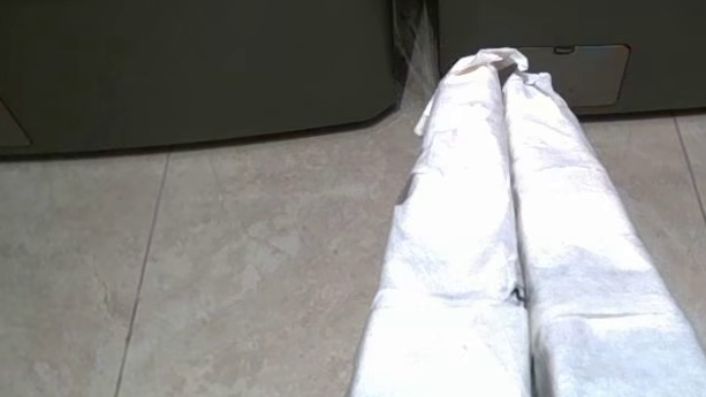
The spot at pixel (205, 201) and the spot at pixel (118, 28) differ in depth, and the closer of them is the spot at pixel (118, 28).
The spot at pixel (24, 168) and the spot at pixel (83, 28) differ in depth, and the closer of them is the spot at pixel (83, 28).
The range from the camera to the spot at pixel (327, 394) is 82 centimetres.
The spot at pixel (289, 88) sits 92 centimetres from the camera.
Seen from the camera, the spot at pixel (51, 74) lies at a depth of 89 centimetres.
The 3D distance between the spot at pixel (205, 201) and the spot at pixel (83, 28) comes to 26 centimetres.
